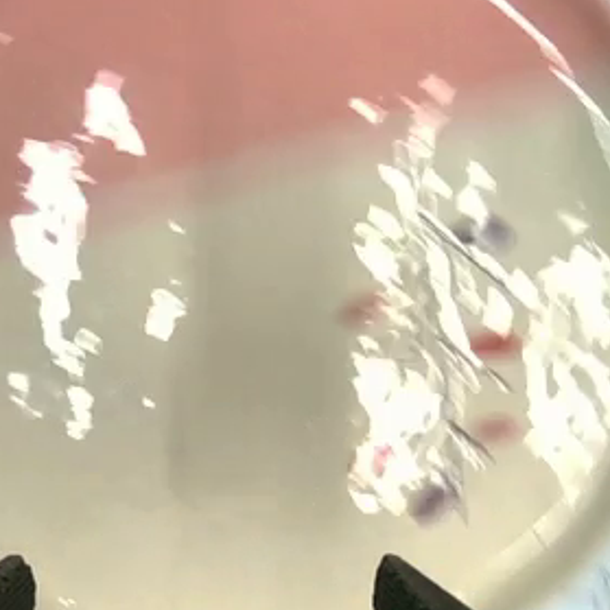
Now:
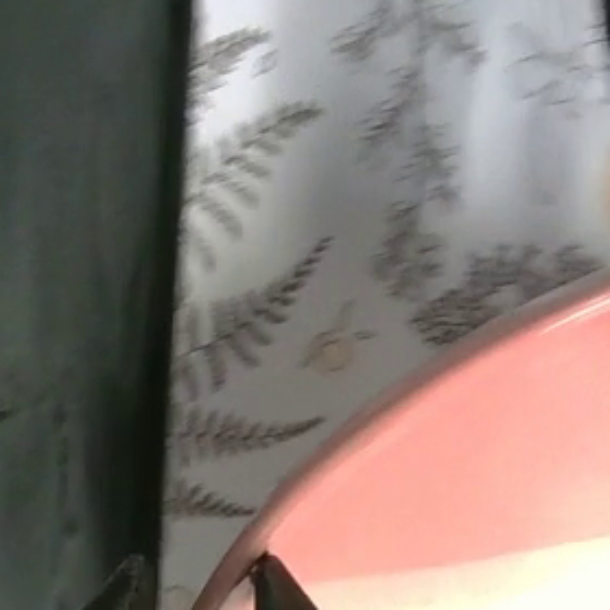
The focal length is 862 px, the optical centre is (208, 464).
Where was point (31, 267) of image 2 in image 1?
out of view
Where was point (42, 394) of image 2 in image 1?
out of view
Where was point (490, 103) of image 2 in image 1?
out of view
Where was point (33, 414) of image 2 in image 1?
out of view
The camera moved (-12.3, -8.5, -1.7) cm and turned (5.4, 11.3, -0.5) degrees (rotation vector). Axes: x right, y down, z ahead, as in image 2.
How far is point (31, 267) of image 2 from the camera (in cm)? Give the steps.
Same point in image 1: out of view, so can't triangulate
Depth ≈ 19.5 cm
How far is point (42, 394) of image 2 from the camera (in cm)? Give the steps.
Same point in image 1: out of view, so can't triangulate
Depth ≈ 20.2 cm
